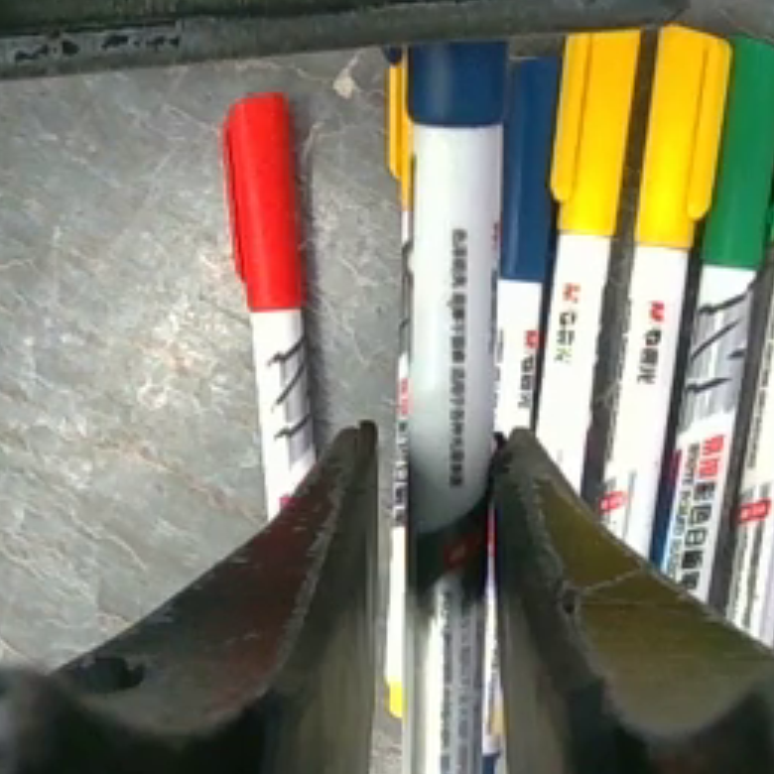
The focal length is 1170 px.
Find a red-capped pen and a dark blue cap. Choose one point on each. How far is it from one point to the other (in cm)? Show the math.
Red-capped pen: pixel (260, 174), depth ≈ 22.3 cm
Dark blue cap: pixel (540, 75), depth ≈ 21.3 cm
Gap in the image plane ≈ 5.5 cm
Depth gap = 22.3 - 21.3 = 1.0 cm
Straight-line distance = sqrt(gap in the image plane^2 + depth gap^2) = sqrt(5.5^2 + 1.0^2) = 5.6 cm
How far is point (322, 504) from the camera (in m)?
0.114
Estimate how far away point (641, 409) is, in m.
0.214
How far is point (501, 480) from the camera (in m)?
0.125
